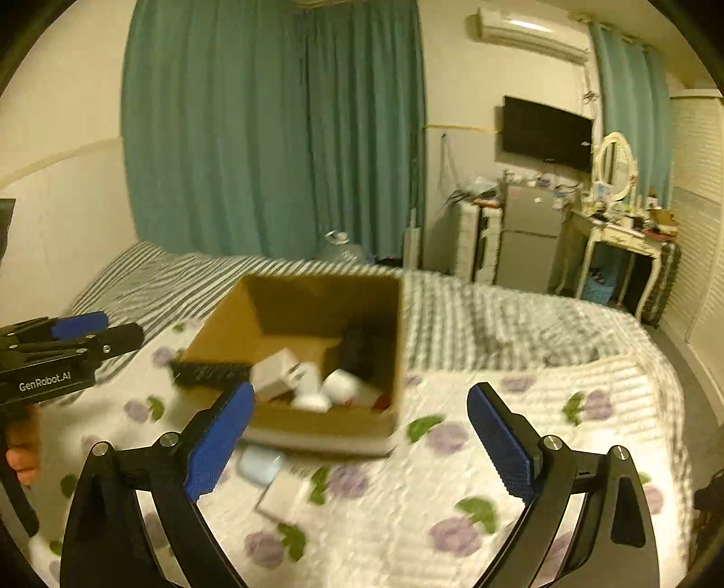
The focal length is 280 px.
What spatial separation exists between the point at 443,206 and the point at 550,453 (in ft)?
6.922

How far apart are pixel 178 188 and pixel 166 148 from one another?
20.9 centimetres

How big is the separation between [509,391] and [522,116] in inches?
78.17

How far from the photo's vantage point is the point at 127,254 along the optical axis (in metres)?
0.715

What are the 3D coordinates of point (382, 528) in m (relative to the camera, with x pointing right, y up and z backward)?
(0.019, -0.204, -0.193)

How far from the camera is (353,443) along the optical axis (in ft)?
0.725

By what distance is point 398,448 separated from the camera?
0.886 ft

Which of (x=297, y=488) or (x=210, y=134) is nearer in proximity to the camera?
(x=297, y=488)

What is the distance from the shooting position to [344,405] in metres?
0.284

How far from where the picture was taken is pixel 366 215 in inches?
86.59

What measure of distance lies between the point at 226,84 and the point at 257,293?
1.435 metres

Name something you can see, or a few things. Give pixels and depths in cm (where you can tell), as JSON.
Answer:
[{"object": "pale blue case", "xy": [261, 466], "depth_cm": 24.6}, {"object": "black keyboard", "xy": [211, 374], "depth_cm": 21.6}, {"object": "white plug adapter", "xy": [274, 373]}, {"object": "open cardboard box", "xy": [217, 330], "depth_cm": 29.9}, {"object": "flat white card", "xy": [283, 495], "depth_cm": 22.4}]

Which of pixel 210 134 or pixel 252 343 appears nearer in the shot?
pixel 252 343

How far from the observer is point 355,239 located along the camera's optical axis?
7.664ft

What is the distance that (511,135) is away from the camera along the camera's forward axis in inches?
57.87

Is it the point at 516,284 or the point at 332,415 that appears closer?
the point at 332,415

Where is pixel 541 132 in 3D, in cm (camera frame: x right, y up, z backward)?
(125.1, 119.0, -136.1)

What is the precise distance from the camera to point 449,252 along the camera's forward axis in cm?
208.2
